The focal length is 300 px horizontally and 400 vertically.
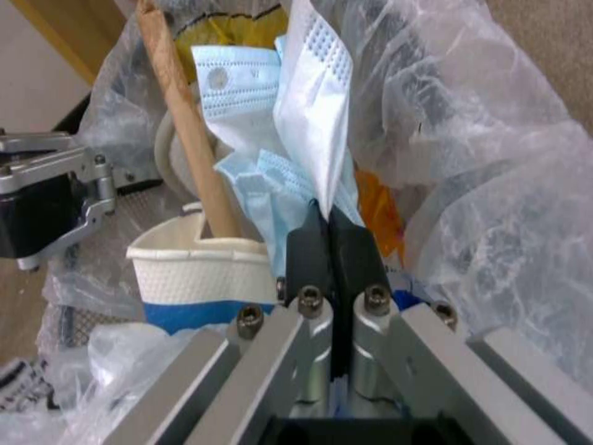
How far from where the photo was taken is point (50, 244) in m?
0.166

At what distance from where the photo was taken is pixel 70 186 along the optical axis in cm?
17.3

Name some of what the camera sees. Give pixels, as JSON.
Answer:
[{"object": "paper cup", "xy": [197, 272]}, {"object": "wooden stick", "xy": [185, 136]}, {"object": "blue-white face mask", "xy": [297, 112]}]
